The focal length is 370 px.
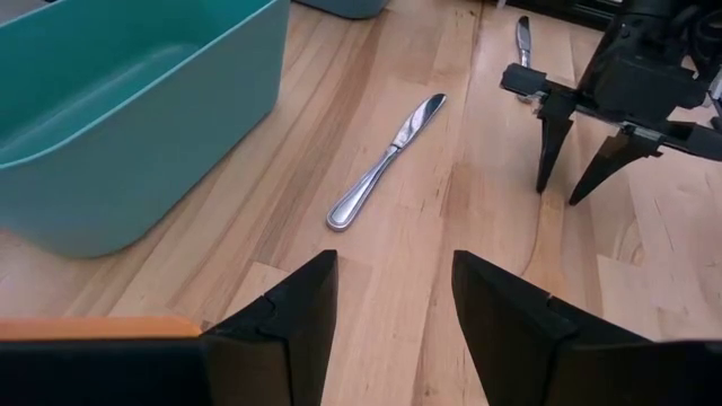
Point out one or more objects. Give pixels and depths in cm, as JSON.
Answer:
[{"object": "silver table knife", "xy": [384, 164], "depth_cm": 33.5}]

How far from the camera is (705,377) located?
0.118ft

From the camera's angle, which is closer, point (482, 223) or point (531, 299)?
point (531, 299)

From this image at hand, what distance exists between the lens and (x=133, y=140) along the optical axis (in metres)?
0.200

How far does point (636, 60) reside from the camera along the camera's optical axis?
0.265m

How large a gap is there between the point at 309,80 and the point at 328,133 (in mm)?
83

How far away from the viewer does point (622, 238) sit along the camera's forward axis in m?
0.329

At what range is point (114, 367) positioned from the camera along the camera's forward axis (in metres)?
0.035

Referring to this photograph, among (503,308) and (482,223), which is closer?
(503,308)

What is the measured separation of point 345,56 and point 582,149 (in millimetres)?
285

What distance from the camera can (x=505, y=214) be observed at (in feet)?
1.068

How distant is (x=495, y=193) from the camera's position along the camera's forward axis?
0.339m

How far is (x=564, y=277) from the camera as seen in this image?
0.973ft

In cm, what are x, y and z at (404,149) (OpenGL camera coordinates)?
(3.9, 5.5, -35.3)

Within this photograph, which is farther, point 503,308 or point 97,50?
point 97,50

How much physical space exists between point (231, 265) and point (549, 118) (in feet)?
0.971

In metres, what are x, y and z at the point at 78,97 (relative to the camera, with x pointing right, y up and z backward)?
(-0.258, 0.099, -0.326)

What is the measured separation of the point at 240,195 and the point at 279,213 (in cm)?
3.6
